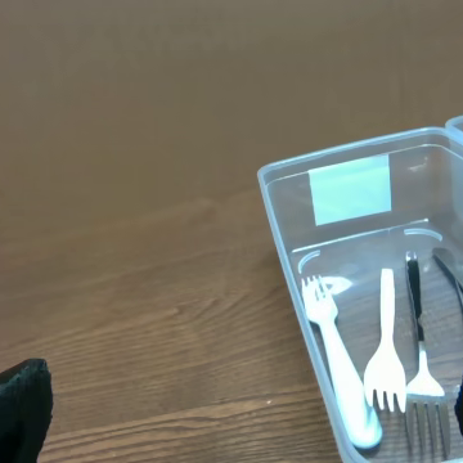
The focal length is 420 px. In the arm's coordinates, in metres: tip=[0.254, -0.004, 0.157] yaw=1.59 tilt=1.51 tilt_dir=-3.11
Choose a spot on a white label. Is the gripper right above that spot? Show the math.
White label: at (349, 192)
Where the gripper would land: below the picture
Error right in the picture ~ 0.074 m
Error up in the picture ~ 0.320 m
Picture right, in the arm's axes = (cos(yaw), sin(yaw)) = (cos(1.59), sin(1.59)) = (-0.019, 1.000)
Picture up, in the arm's axes = (-sin(yaw), cos(yaw)) = (-1.000, -0.019)
Move = error right * picture right + error up * picture up = 0.074 * (-0.019, 1.000) + 0.320 * (-1.000, -0.019) = (-0.321, 0.068) m
Goal = tip + move = (0.254, -0.004) + (-0.321, 0.068) = (-0.067, 0.064) m
Distance to move = sqrt((-0.321)**2 + 0.068**2) = 0.328 m
Lined up (within 0.02 m)? 0.328 >= 0.02, so no
